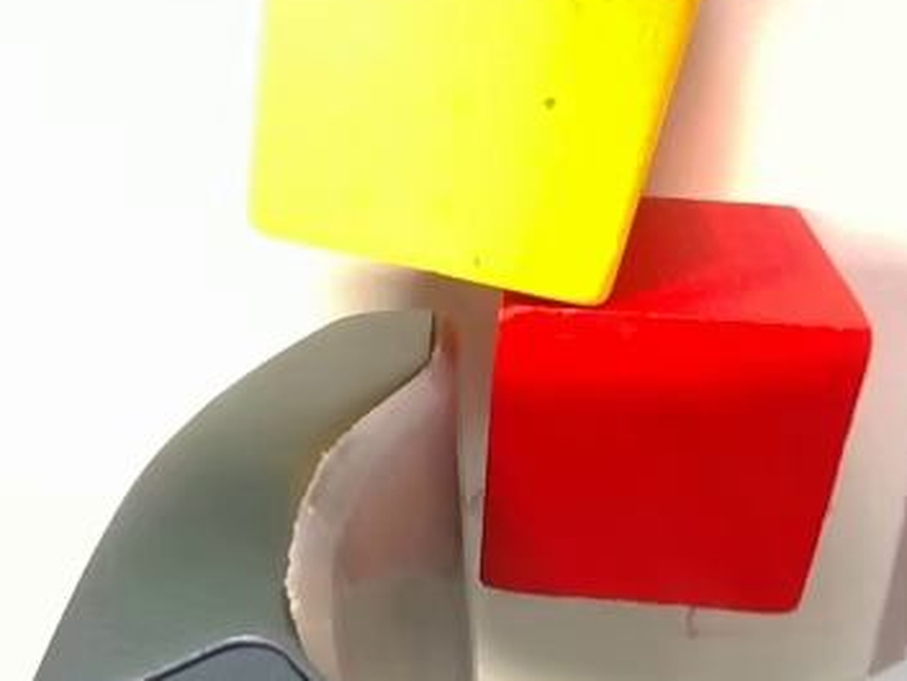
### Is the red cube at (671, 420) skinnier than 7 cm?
yes

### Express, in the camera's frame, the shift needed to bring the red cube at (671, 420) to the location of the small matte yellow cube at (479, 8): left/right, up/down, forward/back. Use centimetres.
left by 2.1, up by 3.8 and back by 1.4

